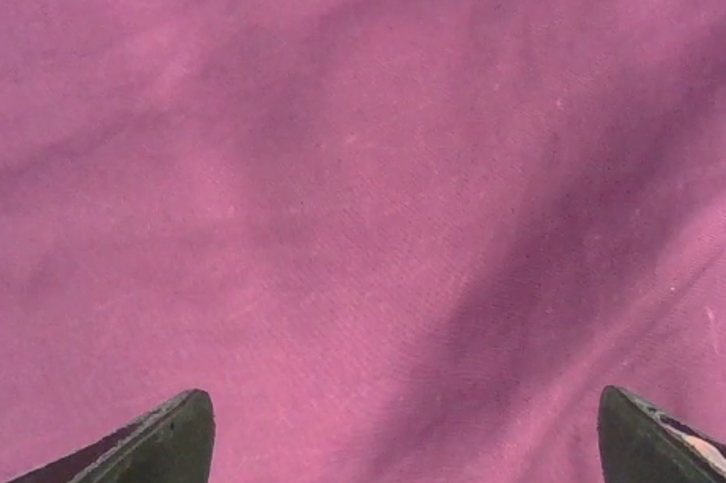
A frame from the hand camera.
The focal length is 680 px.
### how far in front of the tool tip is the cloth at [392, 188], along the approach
around 12.9 centimetres

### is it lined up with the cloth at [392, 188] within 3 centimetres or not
nope

